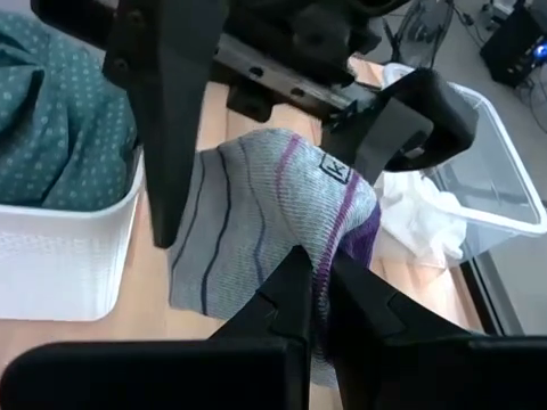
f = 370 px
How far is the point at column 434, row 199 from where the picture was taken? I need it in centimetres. approximately 37.4 centimetres
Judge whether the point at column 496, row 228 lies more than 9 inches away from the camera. yes
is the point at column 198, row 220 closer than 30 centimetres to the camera yes
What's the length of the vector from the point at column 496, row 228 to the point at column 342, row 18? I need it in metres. approximately 0.349 metres
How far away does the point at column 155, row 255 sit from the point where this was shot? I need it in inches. approximately 16.0 inches
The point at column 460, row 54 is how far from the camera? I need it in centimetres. approximately 324.7 centimetres
